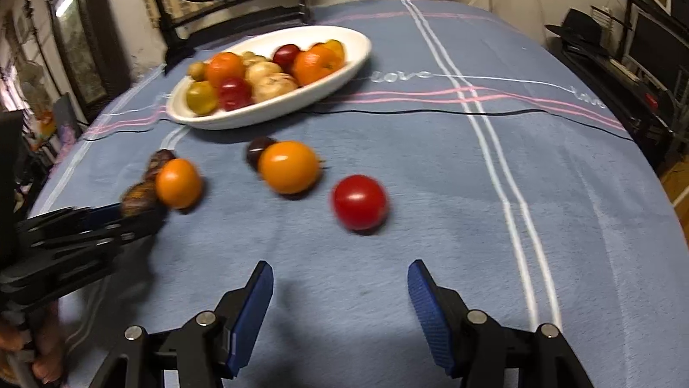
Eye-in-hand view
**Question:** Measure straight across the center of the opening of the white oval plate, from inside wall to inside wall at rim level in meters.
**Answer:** 0.241

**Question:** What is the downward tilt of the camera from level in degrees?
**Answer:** 50

